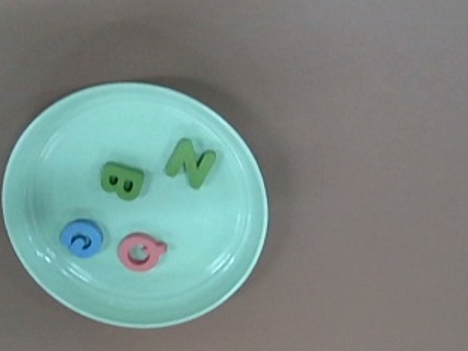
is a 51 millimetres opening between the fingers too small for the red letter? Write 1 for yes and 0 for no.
0
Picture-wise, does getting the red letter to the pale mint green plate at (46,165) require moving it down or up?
up
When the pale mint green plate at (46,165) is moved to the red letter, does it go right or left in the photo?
right
